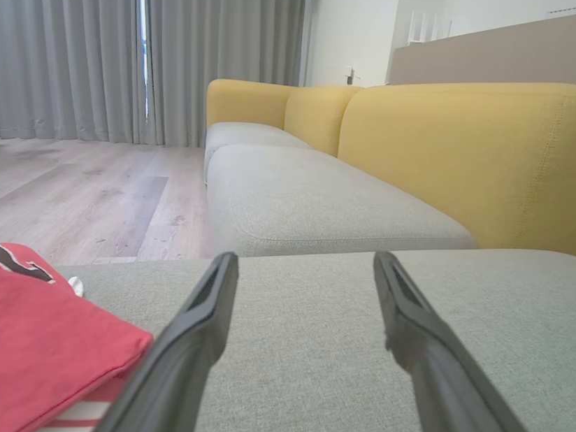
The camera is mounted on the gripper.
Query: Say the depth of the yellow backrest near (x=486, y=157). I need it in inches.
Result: 31.1
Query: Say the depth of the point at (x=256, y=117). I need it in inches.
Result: 107.8
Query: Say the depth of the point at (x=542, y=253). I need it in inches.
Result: 23.0
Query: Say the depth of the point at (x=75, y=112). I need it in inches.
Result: 127.3
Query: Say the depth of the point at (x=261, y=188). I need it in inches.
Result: 33.1
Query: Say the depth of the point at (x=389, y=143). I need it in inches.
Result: 48.1
